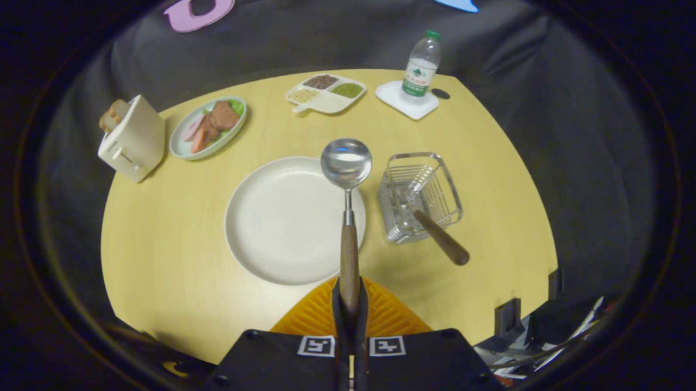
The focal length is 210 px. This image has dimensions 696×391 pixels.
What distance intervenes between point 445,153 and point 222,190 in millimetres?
443

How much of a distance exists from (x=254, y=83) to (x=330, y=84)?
0.880ft

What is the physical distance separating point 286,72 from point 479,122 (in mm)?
621

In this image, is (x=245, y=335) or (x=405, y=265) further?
(x=405, y=265)

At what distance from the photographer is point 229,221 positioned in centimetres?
28.2

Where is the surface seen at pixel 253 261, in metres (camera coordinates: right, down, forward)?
(-0.138, 0.108, 0.267)

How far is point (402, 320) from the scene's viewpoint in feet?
0.268

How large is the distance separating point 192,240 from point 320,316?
33.7cm

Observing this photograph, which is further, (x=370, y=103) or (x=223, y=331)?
(x=370, y=103)

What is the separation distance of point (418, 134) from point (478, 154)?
0.480 ft

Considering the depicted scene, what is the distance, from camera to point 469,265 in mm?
278

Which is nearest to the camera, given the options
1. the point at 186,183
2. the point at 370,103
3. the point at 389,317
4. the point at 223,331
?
the point at 389,317

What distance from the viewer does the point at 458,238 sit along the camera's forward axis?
11.81 inches

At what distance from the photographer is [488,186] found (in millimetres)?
350

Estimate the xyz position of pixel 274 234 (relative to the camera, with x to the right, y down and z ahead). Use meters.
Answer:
(-0.112, 0.067, 0.297)

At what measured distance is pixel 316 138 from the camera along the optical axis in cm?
39.9

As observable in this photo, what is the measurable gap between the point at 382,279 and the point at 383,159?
23.7 centimetres

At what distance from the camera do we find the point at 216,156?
37.8cm

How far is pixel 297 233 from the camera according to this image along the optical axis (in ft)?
0.984

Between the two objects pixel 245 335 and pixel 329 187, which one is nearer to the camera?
pixel 245 335

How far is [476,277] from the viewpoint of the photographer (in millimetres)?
267

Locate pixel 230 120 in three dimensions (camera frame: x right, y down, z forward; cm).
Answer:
(-27.1, -20.1, 39.6)

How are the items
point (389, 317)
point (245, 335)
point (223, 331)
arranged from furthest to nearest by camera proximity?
point (223, 331) > point (389, 317) > point (245, 335)
